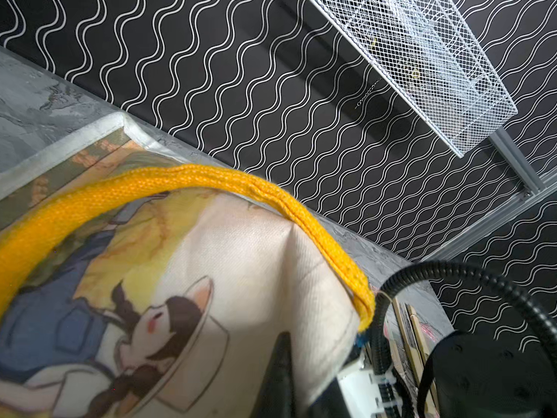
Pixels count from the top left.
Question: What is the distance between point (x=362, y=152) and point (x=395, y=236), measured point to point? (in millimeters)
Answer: 307

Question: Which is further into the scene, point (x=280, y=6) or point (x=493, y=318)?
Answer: point (x=493, y=318)

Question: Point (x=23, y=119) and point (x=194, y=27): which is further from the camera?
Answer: point (x=194, y=27)

